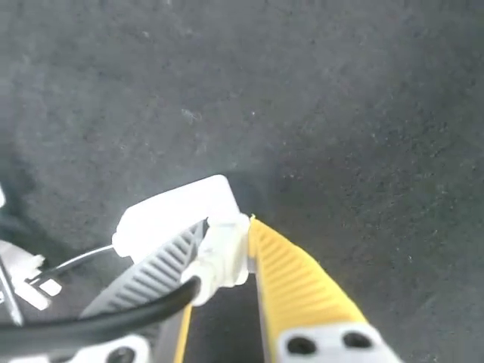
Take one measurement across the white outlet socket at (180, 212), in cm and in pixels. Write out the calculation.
Physical span ~ 5.5 cm
Endpoints: (113, 244), (230, 189)
Span in the image = sqrt((230 - 113)**2 + (244 - 189)**2) = 129 px
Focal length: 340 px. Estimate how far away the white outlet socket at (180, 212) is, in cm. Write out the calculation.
Distance = focal length * physical span / span in the image = 340 * 5.5 / 129 = 14.5 cm
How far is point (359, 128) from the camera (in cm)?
13.9
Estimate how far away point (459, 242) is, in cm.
16.2
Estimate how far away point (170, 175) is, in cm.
14.5
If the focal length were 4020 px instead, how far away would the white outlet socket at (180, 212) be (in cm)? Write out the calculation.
Distance = focal length * physical span / span in the image = 4020 * 5.5 / 129 = 171.4 cm
